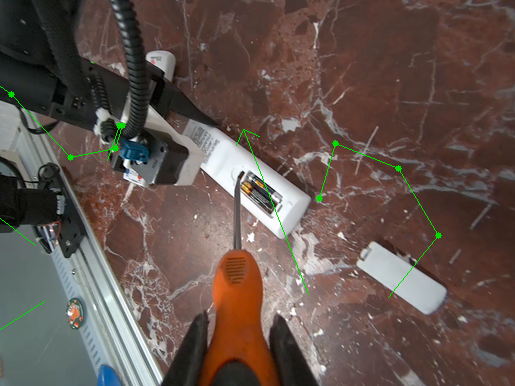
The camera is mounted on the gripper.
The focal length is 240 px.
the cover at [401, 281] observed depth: 206 mm.
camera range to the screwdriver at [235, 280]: 90 mm.
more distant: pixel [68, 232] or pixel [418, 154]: Pixel [68, 232].
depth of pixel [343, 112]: 238 mm.
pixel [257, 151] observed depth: 274 mm.
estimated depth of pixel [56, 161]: 471 mm.
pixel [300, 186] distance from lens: 251 mm.
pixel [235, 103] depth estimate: 290 mm.
